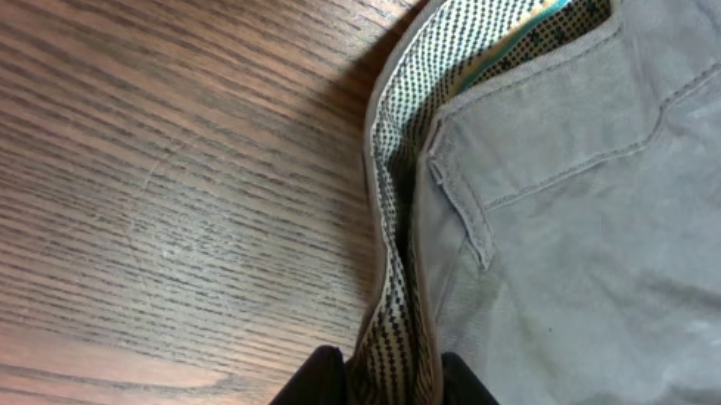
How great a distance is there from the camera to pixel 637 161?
5.55 inches

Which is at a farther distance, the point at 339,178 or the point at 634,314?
the point at 634,314

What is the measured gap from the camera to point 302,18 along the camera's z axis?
116 millimetres

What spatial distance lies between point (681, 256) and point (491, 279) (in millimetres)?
72

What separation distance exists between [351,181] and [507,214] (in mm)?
48

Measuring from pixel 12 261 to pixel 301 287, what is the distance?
0.259 feet

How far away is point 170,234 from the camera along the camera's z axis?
13.8cm

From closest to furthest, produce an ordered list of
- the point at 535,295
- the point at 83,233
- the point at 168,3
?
the point at 168,3 < the point at 83,233 < the point at 535,295

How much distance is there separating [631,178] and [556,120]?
0.035 meters

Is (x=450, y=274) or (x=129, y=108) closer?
(x=129, y=108)

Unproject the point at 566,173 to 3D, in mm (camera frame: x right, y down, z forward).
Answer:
(62, -9, 139)

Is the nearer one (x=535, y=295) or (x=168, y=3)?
(x=168, y=3)

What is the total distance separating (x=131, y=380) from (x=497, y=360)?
122 millimetres

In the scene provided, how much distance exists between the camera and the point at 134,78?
118 millimetres

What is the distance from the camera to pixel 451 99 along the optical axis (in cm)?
12.6

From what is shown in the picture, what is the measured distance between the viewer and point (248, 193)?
13.5 centimetres

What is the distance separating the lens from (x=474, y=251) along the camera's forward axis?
0.145 metres

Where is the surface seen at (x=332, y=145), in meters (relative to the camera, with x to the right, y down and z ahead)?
(-0.007, -0.016, 0.131)

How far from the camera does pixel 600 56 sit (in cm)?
12.6

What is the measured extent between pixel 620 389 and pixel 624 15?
0.142 meters

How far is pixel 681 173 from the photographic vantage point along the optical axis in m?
0.145

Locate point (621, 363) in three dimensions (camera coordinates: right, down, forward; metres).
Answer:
(0.100, 0.062, 0.177)

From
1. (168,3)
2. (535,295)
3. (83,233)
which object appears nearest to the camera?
(168,3)
